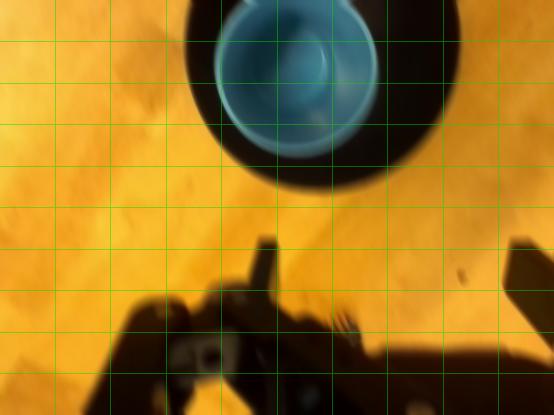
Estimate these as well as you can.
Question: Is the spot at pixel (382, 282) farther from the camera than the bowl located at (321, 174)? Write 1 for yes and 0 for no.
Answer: 1

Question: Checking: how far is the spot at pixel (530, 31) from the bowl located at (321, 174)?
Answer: Roughly 7.8 inches

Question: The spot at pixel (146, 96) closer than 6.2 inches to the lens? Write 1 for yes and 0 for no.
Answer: 0

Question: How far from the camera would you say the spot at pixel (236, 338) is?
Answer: Roughly 4.4 inches

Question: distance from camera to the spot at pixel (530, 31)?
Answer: Roughly 12.4 inches

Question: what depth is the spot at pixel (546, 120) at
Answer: Roughly 13.3 inches

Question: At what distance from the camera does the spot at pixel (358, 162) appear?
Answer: Roughly 12.1 inches

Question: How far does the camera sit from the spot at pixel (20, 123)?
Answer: Roughly 13.2 inches

